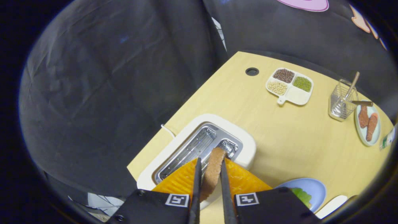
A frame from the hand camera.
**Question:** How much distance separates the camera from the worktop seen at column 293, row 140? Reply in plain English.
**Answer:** Looking through the camera, the worktop seen at column 293, row 140 is about 27.8cm away.

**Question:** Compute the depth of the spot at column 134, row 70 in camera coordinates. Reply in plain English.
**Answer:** The range from the camera to the spot at column 134, row 70 is 49.8cm.

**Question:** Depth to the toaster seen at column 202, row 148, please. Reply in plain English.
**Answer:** The toaster seen at column 202, row 148 has a depth from the camera of 19.4cm.

